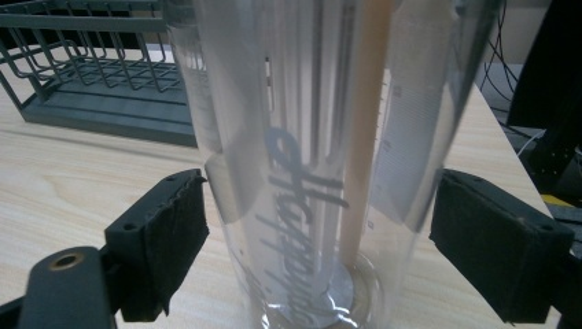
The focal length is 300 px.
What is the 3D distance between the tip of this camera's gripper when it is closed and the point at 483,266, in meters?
0.058

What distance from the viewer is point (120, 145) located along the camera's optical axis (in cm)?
26.9

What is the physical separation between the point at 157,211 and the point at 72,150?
0.852ft

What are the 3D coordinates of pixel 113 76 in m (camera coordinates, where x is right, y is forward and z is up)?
(-0.188, 0.315, 0.095)

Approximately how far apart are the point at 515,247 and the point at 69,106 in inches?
14.59

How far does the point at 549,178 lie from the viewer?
113.4 cm

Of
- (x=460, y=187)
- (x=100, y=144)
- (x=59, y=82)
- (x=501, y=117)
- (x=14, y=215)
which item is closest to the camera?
(x=460, y=187)

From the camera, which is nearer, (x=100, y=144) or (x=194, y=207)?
(x=194, y=207)

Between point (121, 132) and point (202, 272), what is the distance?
18.5 centimetres

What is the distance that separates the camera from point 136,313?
68mm

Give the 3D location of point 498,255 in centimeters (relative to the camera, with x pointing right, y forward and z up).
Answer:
(5.0, 7.1, -2.2)

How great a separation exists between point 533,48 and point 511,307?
1336 millimetres

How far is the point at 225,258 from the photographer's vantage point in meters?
0.168

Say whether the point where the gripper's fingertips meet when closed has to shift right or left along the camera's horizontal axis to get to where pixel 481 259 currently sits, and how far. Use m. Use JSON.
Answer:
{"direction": "right", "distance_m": 0.040}

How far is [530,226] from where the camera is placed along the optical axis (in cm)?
6.4

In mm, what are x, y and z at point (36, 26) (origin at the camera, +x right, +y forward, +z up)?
(-205, 240, 113)

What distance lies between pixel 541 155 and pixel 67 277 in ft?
4.806

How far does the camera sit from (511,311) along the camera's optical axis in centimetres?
6.9

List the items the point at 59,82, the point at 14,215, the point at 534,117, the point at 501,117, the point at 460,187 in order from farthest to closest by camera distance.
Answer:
the point at 501,117
the point at 534,117
the point at 59,82
the point at 14,215
the point at 460,187

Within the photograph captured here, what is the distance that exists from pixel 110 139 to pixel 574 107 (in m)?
1.341

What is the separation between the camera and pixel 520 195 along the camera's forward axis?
0.648ft

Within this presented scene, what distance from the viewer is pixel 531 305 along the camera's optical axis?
6.7 centimetres

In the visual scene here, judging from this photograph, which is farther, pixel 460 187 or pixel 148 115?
pixel 148 115

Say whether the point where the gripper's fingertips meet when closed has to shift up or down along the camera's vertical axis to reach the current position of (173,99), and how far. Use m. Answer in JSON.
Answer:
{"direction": "up", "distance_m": 0.071}

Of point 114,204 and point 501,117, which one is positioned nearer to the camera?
point 114,204

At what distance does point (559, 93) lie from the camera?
3.536ft

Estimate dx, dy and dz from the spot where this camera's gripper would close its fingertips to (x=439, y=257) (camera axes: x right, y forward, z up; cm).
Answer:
(7.3, 5.0, -4.2)
